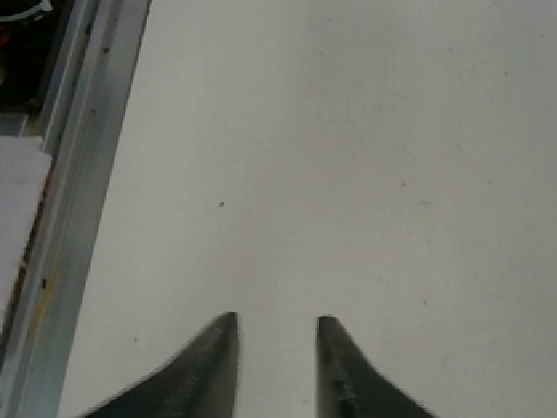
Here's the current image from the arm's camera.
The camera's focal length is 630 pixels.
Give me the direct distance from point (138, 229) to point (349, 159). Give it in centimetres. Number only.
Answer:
14.2
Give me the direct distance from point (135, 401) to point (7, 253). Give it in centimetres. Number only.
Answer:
33.2
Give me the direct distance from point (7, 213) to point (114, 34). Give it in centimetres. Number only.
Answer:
17.0
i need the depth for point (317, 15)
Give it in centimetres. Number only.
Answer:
48.4
